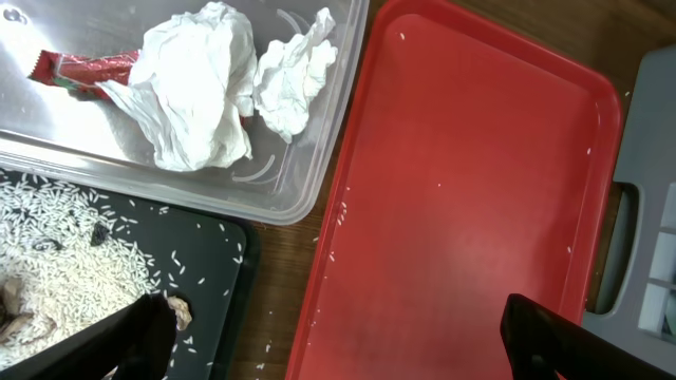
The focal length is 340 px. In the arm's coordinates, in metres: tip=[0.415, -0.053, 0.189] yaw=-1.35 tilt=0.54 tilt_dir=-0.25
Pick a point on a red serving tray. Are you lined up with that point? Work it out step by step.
Red serving tray: at (480, 152)
Going straight down, the gripper lands at: (274, 235)
Offset right in the image ≈ 0.199 m
Offset up in the image ≈ 0.078 m
Image right, in the arm's axes = (cos(yaw), sin(yaw)) = (cos(-1.35), sin(-1.35)) = (0.219, -0.976)
Image up, in the arm's axes = (-sin(yaw), cos(yaw)) = (0.976, 0.219)
Move = offset right * image right + offset up * image up = 0.199 * (0.219, -0.976) + 0.078 * (0.976, 0.219) = (0.120, -0.177) m
New position = tip + move = (0.415, -0.053) + (0.120, -0.177) = (0.535, -0.230) m
Length of the move = sqrt(0.120^2 + (-0.177)^2) = 0.214 m
Lined up (within 0.02 m)? 0.214 >= 0.02, so no
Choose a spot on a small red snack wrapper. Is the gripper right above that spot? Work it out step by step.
Small red snack wrapper: at (71, 72)
Going straight down, the gripper lands at: (274, 235)
Offset right in the image ≈ -0.138 m
Offset up in the image ≈ 0.112 m
Image right, in the arm's axes = (cos(yaw), sin(yaw)) = (cos(-1.35), sin(-1.35)) = (0.219, -0.976)
Image up, in the arm's axes = (-sin(yaw), cos(yaw)) = (0.976, 0.219)
Move = offset right * image right + offset up * image up = -0.138 * (0.219, -0.976) + 0.112 * (0.976, 0.219) = (0.079, 0.159) m
New position = tip + move = (0.415, -0.053) + (0.079, 0.159) = (0.494, 0.106) m
Length of the move = sqrt(0.079^2 + 0.159^2) = 0.178 m
Lined up (within 0.02 m)? 0.178 >= 0.02, so no
